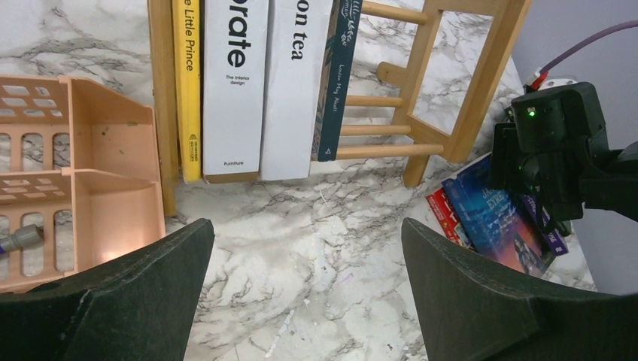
If a robot that mixes up left and right were told to grab the one on the left in this view, which of the blue book near column 329, row 131 or the thin yellow book near column 186, row 22 would it grab?
the blue book
Would the thin yellow book near column 186, row 22 have a smaller row number than the blue book near column 329, row 131 in an image array where row 0 is the top?
yes
Would you need to add to the thin yellow book near column 186, row 22's x-coordinate to reach the centre's x?
yes
